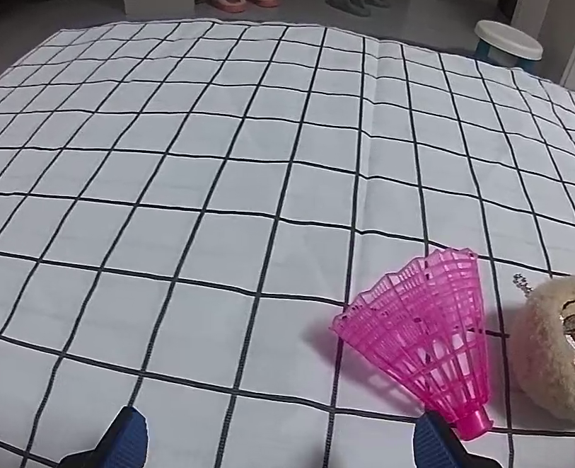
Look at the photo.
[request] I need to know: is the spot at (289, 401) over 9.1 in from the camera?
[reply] No
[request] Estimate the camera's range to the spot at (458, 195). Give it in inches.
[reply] About 10 in from the camera.
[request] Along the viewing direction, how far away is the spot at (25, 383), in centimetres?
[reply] That's 15 cm.
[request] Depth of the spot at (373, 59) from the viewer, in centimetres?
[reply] I'd say 37 cm.
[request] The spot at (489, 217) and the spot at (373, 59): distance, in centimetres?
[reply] ~21 cm
